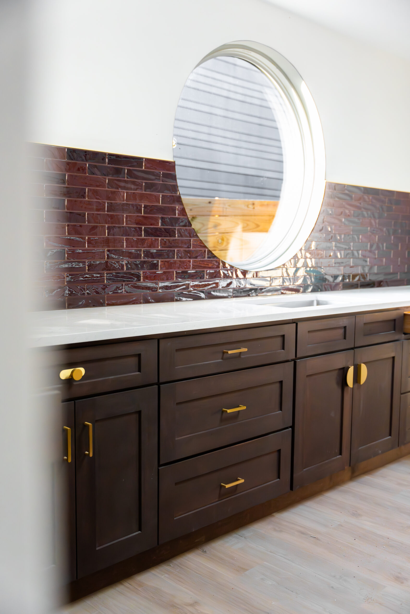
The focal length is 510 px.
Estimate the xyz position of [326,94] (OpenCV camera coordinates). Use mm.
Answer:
(753, -1319, 3180)

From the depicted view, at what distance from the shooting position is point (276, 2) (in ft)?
9.11

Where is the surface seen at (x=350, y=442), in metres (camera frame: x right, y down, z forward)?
(0.73, 0.68, 2.55)

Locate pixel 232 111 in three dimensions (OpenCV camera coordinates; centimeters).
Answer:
(16, -116, 302)

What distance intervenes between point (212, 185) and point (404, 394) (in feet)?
5.21

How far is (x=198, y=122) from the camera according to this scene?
9.20 ft

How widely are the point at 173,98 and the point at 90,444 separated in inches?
65.0

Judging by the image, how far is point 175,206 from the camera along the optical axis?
247cm

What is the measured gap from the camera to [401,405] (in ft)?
9.32

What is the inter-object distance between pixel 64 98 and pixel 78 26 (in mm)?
305

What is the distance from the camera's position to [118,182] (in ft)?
7.34

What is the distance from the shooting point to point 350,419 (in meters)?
2.54

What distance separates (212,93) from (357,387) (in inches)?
70.1

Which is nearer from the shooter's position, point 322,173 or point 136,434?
point 136,434

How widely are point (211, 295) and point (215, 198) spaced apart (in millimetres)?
604

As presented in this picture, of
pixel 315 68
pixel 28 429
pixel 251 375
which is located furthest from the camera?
pixel 315 68

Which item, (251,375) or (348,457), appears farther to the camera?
(348,457)

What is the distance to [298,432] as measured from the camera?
7.51 feet

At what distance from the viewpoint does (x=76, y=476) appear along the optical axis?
1556mm

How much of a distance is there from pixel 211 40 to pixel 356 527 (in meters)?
2.39

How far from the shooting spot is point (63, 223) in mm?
2023

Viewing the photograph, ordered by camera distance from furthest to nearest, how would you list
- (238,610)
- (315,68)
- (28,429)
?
1. (315,68)
2. (238,610)
3. (28,429)

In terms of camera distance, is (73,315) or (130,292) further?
(130,292)
